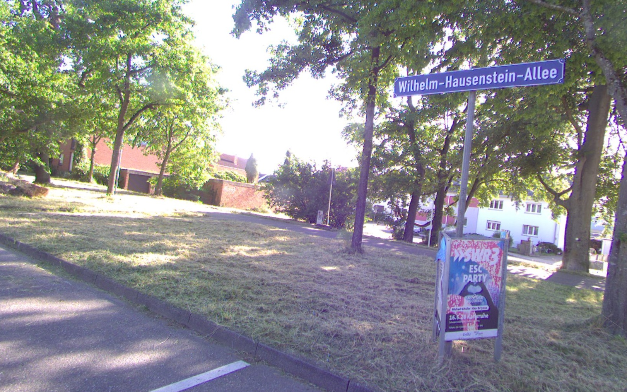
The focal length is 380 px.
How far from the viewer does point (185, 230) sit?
1086cm

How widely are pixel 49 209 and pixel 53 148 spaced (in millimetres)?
9956

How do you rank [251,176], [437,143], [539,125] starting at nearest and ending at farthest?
[539,125]
[437,143]
[251,176]

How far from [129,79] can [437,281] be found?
51.7 feet

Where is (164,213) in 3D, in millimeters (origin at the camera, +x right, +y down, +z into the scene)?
(-6148, 712, 16006)

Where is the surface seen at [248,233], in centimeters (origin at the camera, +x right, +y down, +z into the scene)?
(-205, 114, 1227)

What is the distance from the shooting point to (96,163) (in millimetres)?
42412

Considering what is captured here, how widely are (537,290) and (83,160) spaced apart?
43.8 meters

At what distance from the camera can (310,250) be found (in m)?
10.1

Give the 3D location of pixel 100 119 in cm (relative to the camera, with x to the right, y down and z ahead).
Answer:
(-1082, -376, 1992)

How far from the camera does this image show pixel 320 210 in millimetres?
21880

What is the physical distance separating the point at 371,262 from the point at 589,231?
1003 cm

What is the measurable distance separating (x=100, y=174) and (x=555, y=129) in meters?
39.4

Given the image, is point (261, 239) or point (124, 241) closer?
point (124, 241)

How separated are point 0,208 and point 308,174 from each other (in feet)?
47.9

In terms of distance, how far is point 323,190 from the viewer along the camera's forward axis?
23.3 metres

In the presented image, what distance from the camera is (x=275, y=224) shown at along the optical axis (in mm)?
18446

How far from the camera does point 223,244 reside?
9088mm

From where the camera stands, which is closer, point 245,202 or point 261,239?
point 261,239

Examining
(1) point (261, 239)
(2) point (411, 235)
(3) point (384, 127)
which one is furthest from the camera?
(3) point (384, 127)

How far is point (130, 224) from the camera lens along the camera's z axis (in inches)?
428

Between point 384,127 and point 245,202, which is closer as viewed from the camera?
point 384,127

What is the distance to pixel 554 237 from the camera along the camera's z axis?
43046 millimetres
